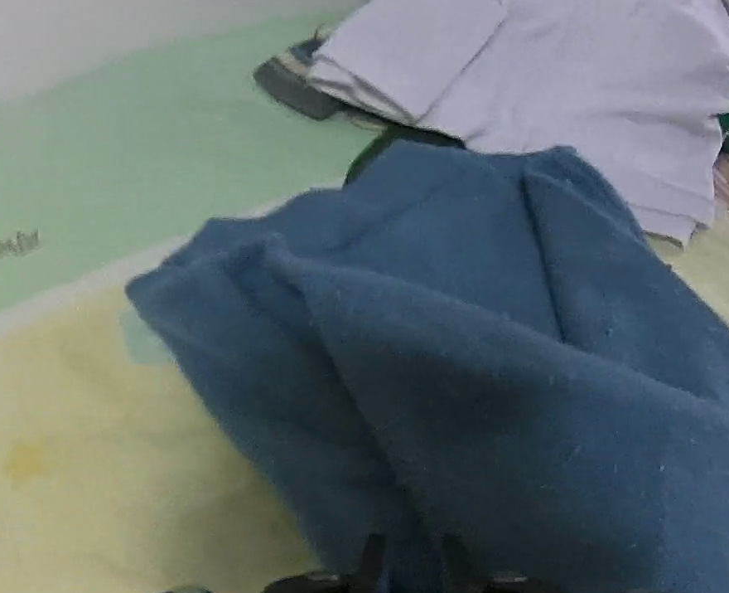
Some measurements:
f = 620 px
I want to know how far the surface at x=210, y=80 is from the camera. It's about 41.6 centimeters away.
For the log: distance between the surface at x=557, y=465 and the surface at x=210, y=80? Somewhere around 36.4 centimeters.
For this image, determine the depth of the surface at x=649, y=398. Approximately 16.7 centimeters.
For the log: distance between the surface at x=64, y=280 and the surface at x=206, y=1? Roughly 27.5 centimeters.
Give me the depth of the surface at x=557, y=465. It's roughly 16.2 centimeters from the lens.
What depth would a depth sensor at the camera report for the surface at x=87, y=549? Roughly 18.5 centimeters.
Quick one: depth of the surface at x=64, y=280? Depth: 27.9 centimeters.
